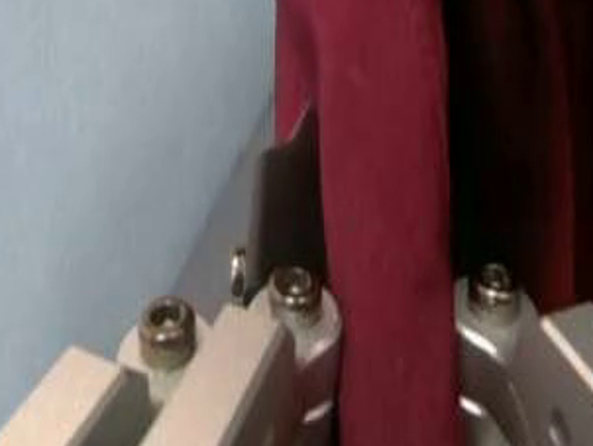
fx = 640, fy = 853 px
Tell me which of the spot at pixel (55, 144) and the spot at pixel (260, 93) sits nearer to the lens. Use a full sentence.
Between the spot at pixel (55, 144) and the spot at pixel (260, 93), the one more in the foreground is the spot at pixel (55, 144).
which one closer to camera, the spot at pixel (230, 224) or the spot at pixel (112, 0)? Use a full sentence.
Comparing the spot at pixel (230, 224) and the spot at pixel (112, 0), the smaller distance from the camera belongs to the spot at pixel (112, 0).
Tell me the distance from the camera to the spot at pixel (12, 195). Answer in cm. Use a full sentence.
The spot at pixel (12, 195) is at a depth of 58.4 centimetres.
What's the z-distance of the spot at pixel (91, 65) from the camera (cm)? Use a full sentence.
The depth of the spot at pixel (91, 65) is 64.6 centimetres.
